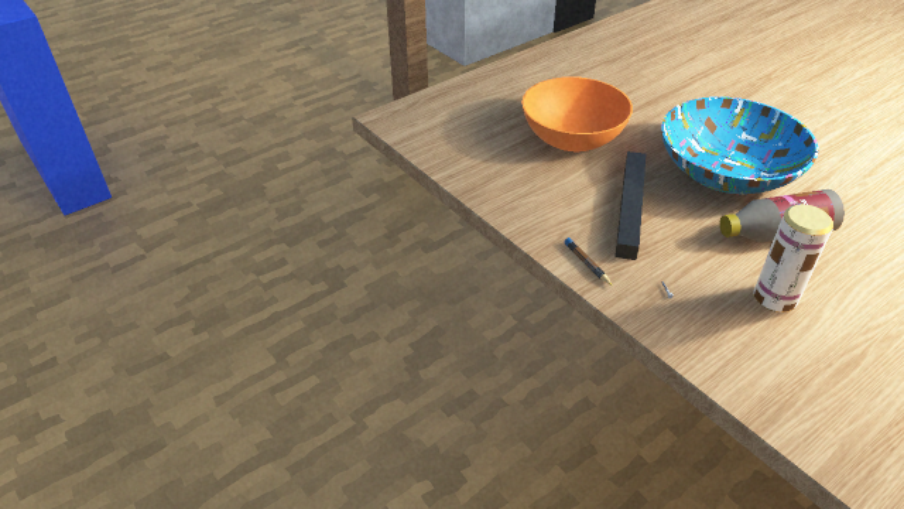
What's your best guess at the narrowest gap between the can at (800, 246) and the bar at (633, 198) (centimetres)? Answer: 15.0
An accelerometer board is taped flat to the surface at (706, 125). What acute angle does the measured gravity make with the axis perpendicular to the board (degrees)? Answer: 47
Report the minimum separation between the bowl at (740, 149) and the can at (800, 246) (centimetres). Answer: 13.3
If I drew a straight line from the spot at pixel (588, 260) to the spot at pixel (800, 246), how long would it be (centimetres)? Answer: 25.3
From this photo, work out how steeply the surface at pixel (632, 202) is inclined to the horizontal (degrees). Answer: 0
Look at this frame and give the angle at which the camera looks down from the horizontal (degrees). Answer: 43
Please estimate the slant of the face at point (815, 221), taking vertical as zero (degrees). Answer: 90
